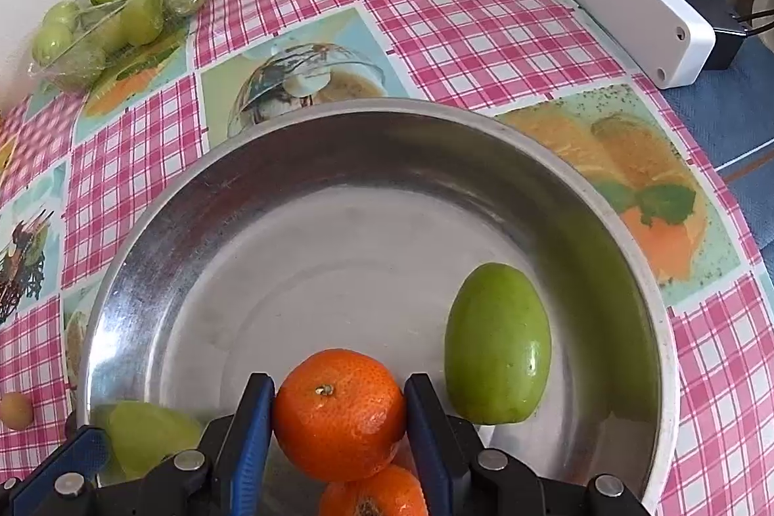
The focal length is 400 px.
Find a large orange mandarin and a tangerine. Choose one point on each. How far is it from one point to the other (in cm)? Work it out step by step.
Large orange mandarin: at (338, 415), depth ≈ 10.4 cm
Tangerine: at (382, 504), depth ≈ 11.1 cm
Offset in the image plane ≈ 3.6 cm
Depth offset = 11.1 - 10.4 = 0.7 cm
Straight-line distance = sqrt(offset in the image plane^2 + depth offset^2) = sqrt(3.6^2 + 0.7^2) = 3.7 cm
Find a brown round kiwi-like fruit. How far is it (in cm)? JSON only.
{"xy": [16, 412], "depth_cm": 18.6}
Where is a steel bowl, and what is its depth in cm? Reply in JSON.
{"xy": [341, 223], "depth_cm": 17.7}
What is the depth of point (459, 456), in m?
0.080
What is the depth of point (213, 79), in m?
0.237
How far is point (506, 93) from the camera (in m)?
0.177
